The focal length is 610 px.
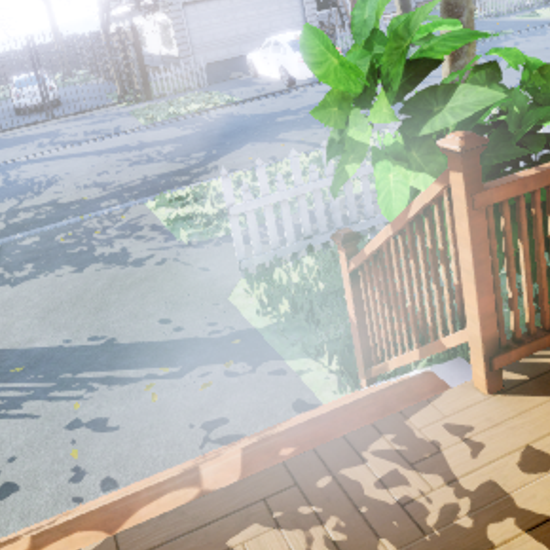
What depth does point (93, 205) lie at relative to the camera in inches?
400

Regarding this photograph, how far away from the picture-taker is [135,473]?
13.1ft

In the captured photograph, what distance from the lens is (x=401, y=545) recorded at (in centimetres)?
235

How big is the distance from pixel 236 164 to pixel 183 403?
23.3 feet

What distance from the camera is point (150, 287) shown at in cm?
657

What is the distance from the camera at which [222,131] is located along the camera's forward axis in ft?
45.0

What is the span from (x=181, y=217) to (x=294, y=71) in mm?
10293

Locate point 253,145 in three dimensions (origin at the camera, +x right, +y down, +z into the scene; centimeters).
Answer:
(-47, -269, 1207)

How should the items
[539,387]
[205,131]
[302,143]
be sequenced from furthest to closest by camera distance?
[205,131]
[302,143]
[539,387]

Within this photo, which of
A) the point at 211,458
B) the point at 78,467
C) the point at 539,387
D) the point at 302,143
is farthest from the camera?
the point at 302,143

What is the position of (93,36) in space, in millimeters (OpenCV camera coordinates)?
(-9343, -12231, 28719)

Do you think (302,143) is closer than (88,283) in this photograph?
No

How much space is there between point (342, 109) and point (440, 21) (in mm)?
1170

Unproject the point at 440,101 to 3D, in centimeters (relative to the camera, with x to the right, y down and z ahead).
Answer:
(82, -88, 301)

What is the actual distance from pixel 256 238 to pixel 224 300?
698 mm

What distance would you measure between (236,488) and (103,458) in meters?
1.81

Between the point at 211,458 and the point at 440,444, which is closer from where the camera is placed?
the point at 440,444

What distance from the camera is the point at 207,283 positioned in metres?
6.44

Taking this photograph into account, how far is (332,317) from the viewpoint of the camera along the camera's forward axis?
5.18 m

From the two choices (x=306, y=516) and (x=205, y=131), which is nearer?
(x=306, y=516)

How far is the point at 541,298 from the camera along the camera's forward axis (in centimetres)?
291

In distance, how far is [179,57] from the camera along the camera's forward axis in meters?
21.8

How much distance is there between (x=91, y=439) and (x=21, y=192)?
347 inches
